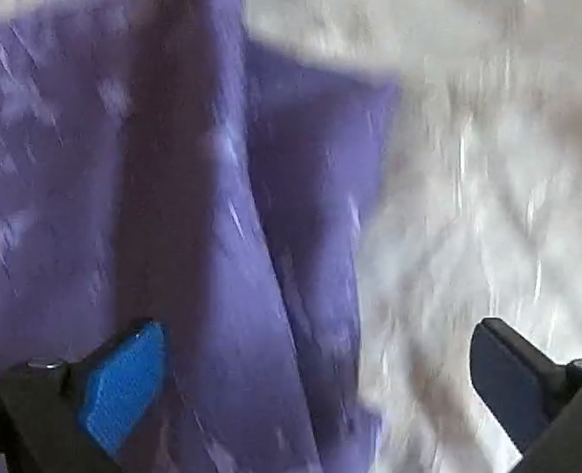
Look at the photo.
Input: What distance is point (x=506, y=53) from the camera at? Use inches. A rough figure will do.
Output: ~10 in
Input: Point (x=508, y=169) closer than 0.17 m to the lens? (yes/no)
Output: No
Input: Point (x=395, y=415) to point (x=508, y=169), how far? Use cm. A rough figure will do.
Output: ~10 cm
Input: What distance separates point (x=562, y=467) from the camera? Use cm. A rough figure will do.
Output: ~7 cm
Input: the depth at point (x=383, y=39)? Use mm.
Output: ~274 mm
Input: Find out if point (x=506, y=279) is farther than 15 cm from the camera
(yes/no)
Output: Yes
